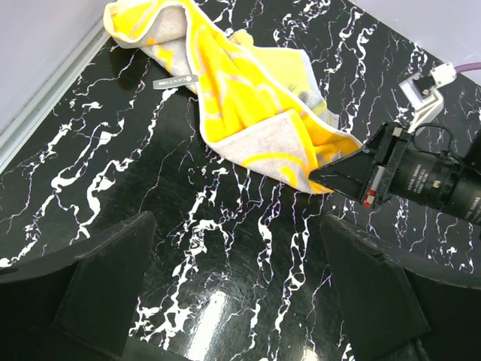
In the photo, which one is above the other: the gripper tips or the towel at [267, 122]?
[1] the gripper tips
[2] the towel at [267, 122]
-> 2
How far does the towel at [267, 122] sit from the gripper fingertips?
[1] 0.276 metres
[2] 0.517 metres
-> 1
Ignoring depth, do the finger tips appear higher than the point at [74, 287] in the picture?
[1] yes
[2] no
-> 1
